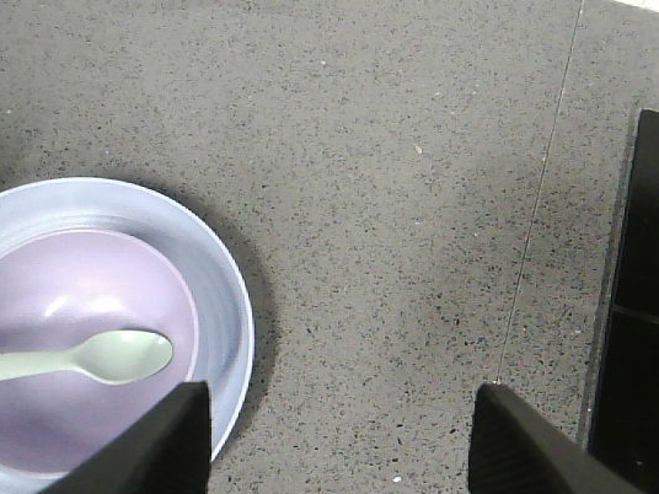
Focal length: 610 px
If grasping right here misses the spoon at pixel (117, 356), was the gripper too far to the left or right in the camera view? Right.
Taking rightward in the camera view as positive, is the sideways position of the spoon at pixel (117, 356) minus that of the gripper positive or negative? Negative.
